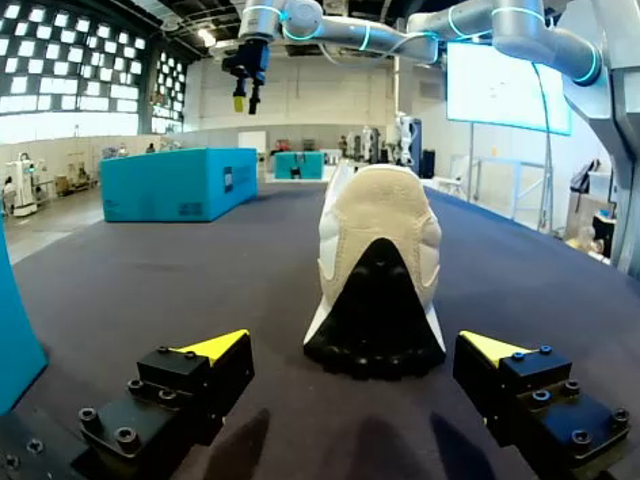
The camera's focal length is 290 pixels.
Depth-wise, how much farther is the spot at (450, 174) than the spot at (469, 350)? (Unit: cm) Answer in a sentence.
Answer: It's 392.3 cm farther away.
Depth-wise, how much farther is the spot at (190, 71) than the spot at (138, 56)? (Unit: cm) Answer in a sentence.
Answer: It's 107.8 cm farther away.
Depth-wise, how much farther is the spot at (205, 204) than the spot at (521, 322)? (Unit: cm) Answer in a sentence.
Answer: It's 31.6 cm farther away.
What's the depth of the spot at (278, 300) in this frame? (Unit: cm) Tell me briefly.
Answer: Roughly 25.1 cm from the viewpoint.
